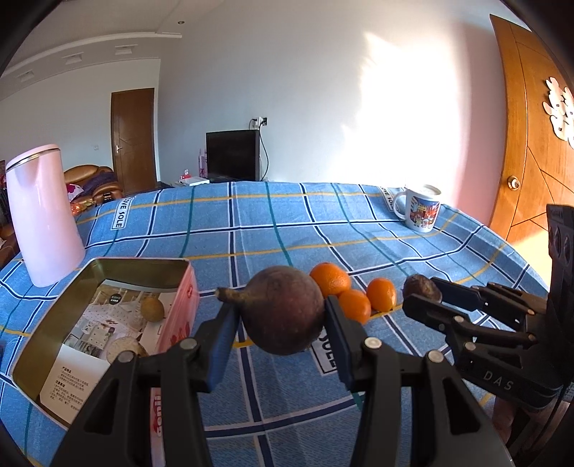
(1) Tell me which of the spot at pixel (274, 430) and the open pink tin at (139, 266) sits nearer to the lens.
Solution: the spot at pixel (274, 430)
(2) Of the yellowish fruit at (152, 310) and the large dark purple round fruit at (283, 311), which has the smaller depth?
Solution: the large dark purple round fruit
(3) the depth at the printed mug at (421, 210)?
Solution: 15.9 inches
